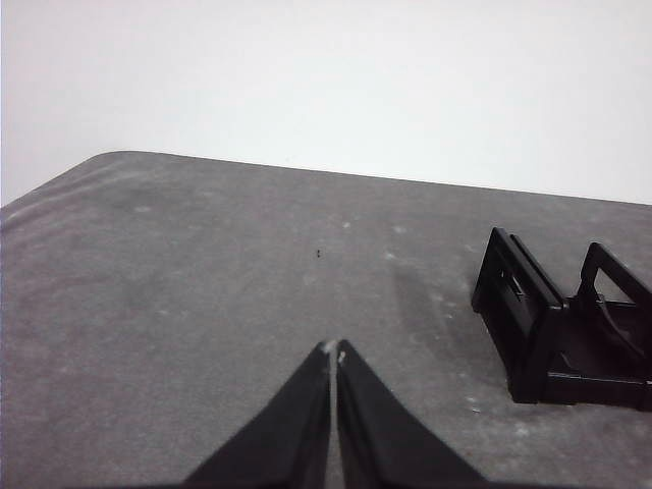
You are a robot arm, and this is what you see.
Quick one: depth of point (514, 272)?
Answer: 33.8 cm
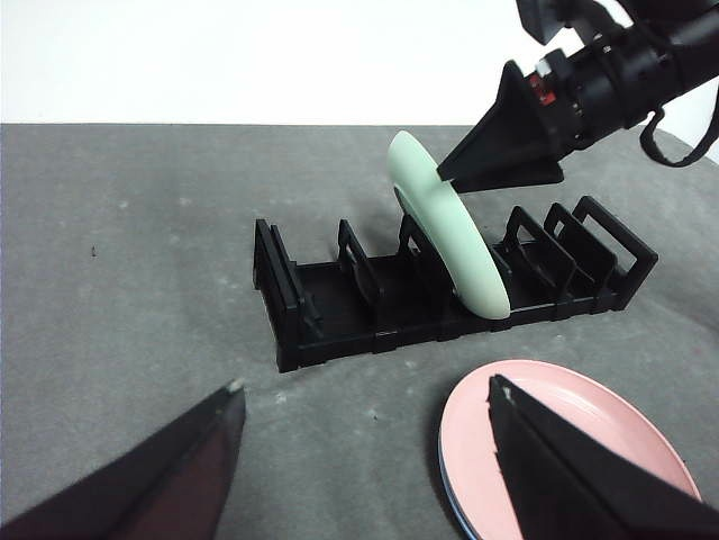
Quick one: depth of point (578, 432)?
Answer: 9.3 cm
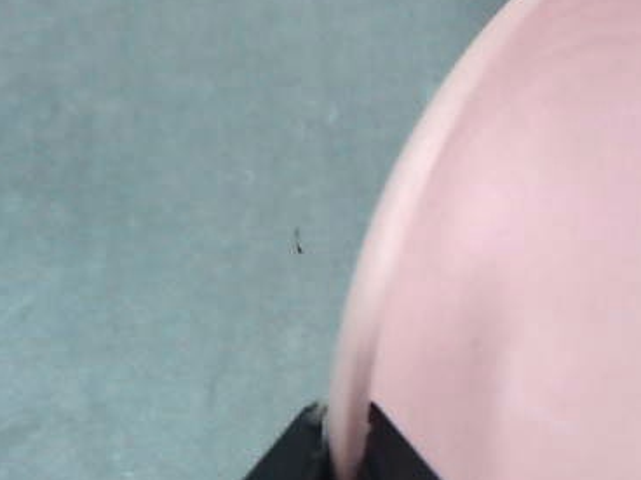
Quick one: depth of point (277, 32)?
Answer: 52.6 cm
